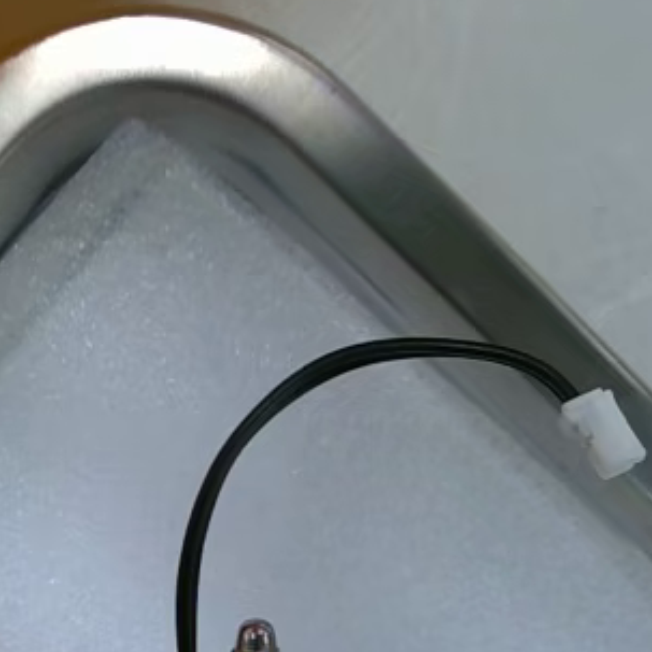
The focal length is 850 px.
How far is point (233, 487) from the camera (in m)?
0.158
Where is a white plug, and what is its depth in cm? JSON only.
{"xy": [607, 440], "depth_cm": 12.4}
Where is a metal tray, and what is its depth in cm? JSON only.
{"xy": [274, 123], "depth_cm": 11.9}
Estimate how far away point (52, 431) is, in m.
0.154
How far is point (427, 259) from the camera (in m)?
0.123
